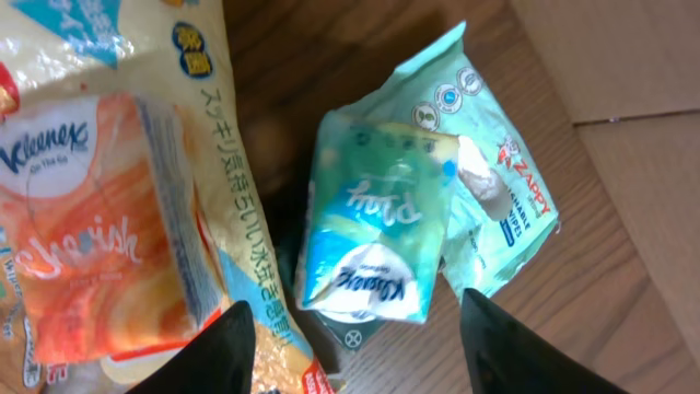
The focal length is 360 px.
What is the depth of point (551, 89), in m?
0.210
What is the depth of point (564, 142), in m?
0.216
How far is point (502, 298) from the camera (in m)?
0.211
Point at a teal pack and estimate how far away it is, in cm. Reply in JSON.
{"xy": [433, 96], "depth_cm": 16.3}
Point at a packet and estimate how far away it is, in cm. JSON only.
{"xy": [385, 164], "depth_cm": 13.2}
